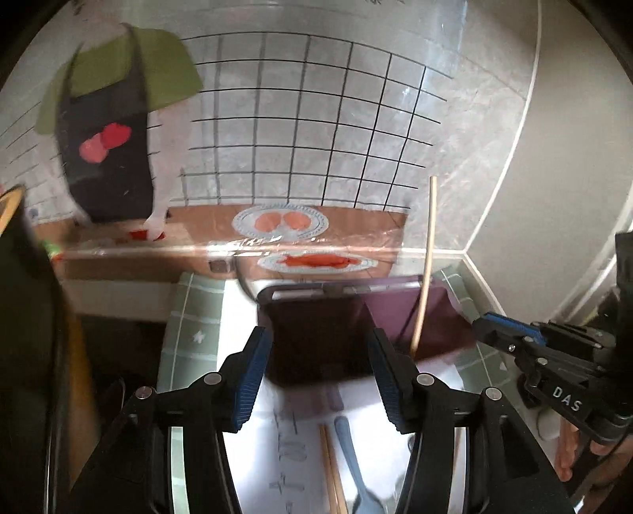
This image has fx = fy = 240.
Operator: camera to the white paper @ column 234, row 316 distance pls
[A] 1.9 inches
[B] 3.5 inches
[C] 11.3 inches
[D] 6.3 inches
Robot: [C] 11.3 inches
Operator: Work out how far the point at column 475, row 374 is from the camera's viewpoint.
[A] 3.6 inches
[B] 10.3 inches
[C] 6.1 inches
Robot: [B] 10.3 inches
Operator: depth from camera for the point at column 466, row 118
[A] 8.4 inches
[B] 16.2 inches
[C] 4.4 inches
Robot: [A] 8.4 inches
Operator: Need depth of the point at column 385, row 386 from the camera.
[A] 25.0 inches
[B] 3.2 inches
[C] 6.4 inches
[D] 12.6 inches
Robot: [B] 3.2 inches
